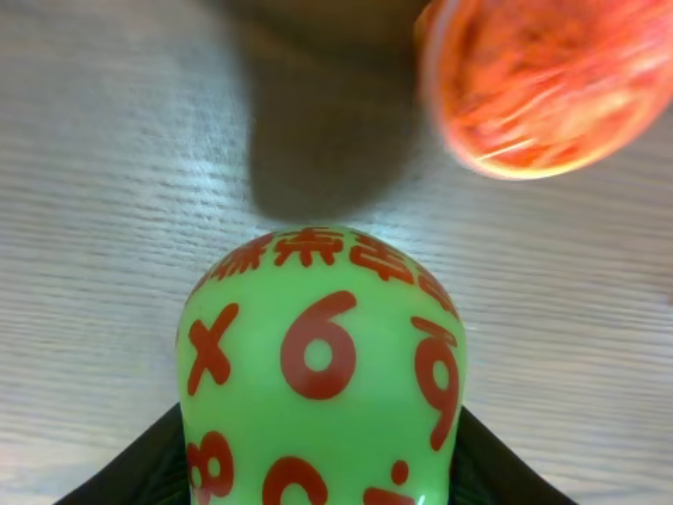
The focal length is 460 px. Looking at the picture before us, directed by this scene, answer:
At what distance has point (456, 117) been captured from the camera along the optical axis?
9.6 centimetres

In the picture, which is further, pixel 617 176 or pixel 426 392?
pixel 617 176

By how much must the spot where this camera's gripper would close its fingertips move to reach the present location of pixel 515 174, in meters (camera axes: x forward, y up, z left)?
(0.010, 0.051, -0.047)

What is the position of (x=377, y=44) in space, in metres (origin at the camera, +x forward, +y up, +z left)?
(0.109, 0.050, -0.010)

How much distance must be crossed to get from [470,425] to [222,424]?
4.0 centimetres

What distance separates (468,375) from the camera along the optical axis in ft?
0.59

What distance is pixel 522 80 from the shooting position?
3.57 inches

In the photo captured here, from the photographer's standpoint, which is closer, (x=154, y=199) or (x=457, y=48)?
(x=457, y=48)

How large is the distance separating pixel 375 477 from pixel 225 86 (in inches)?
3.68

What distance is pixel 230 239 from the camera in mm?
139

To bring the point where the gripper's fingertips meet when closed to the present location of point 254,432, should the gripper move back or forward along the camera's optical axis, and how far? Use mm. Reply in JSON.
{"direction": "back", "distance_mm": 30}

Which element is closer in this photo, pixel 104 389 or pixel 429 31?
pixel 429 31

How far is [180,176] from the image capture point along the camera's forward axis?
0.12 meters

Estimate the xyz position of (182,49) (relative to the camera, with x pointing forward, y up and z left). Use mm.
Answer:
(107, 49, 37)

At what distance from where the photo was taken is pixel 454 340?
0.08m

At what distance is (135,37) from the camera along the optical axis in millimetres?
104

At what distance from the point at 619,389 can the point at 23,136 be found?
0.753 feet

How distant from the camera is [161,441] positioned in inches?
2.76

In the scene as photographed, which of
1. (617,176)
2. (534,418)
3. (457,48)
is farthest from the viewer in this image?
(534,418)

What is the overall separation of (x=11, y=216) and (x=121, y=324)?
1.95 inches

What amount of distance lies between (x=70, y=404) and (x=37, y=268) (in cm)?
7.1

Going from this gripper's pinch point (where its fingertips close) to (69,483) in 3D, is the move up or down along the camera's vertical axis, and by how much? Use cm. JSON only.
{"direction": "down", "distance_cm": 7.9}

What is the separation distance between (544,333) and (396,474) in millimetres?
123

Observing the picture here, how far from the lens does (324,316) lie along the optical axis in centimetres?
6.9

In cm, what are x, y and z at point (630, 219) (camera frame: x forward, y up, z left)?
(14.3, 1.0, -8.9)

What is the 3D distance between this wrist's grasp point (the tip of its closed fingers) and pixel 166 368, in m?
0.10

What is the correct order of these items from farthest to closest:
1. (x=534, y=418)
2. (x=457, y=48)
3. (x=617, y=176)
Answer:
1. (x=534, y=418)
2. (x=617, y=176)
3. (x=457, y=48)
